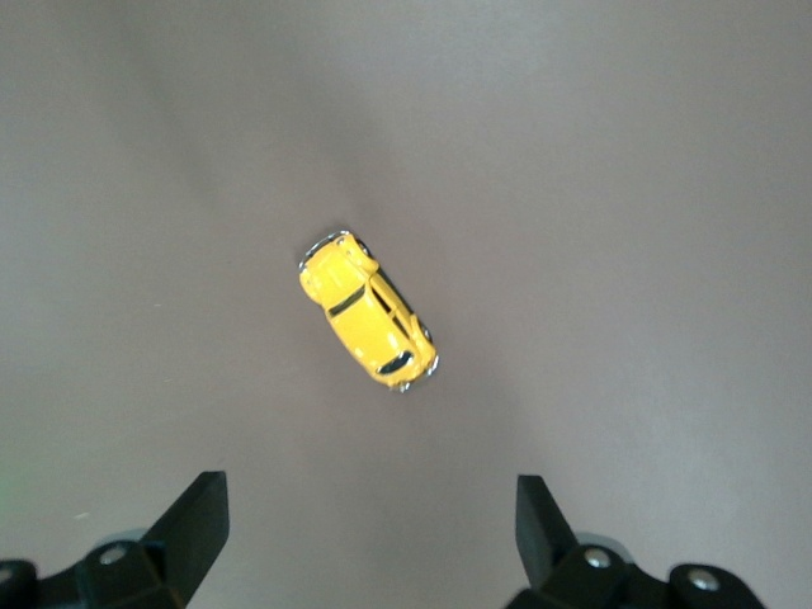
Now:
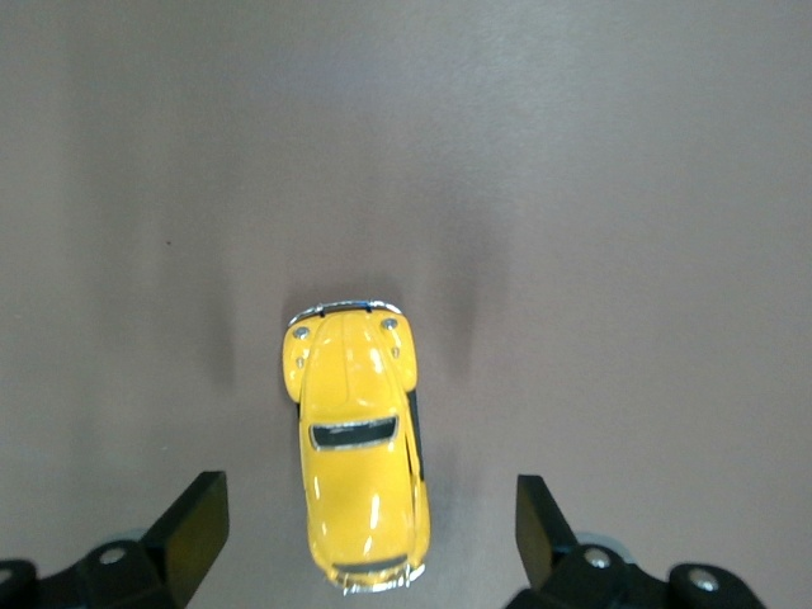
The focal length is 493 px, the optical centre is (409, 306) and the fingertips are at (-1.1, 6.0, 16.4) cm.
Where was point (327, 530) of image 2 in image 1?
[363, 352]
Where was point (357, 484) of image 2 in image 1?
[360, 324]
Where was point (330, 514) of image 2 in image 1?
[357, 345]
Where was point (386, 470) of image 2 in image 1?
[369, 310]
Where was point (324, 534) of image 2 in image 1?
[361, 356]
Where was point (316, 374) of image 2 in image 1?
[320, 285]
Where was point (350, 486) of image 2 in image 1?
[358, 326]
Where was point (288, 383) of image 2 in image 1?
[311, 295]
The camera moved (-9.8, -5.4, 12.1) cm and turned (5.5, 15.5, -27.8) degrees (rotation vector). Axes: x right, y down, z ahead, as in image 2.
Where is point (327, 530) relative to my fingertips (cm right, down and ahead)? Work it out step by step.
Same point in image 1: (363, 352)
Lens distortion: small
Corrected for the turn = (363, 352) rotated by (-5.5, -15.5, 27.8) degrees = (195, 341)
Parallax in y = 341 - 530 = -189 px
Pixels from centre = 341 - 306 = 35 px
Depth = (focal length · move down - pixels from centre · move ahead) / parallax = (493 · (-5.4) - 35 · 12.1) / (-189) = (-2662.2 - 423.5) / (-189) = -3085.7 / (-189) = 16.3 cm
Right of the camera = (x - centre x) · depth / focal length = (327 - 409) · 16.3 / 493 = -2.7 cm
Down from the camera = (y - centre y) · depth / focal length = (530 - 306) · 16.3 / 493 = 7.4 cm
From the fingertips = (right, down, depth) - fingertips = (-2.7, 7.4, 16.3) - (-1.1, 6.0, 16.4) = (-1.6, 1.4, -0.1) cm
Between the fingers? maybe
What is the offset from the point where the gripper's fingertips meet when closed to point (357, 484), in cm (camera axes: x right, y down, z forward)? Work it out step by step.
Same point in image 1: (360, 324)
Lens distortion: small
Corrected for the turn = (360, 324) rotated by (-5.5, -15.5, 27.8) degrees = (208, 312)
Parallax in y = 312 - 484 = -172 px
Pixels from centre = 312 - 306 = 6 px
Depth = (focal length · move down - pixels from centre · move ahead) / parallax = (493 · (-5.4) - 6 · 12.1) / (-172) = (-2662.2 - 72.6) / (-172) = -2734.8 / (-172) = 15.9 cm
Right of the camera = (x - centre x) · depth / focal length = (357 - 409) · 15.9 / 493 = -1.7 cm
Down from the camera = (y - centre y) · depth / focal length = (484 - 306) · 15.9 / 493 = 5.7 cm
From the fingertips = (right, down, depth) - fingertips = (-1.7, 5.7, 15.9) - (-1.1, 6.0, 16.4) = (-0.6, -0.3, -0.5) cm
Between the fingers? yes
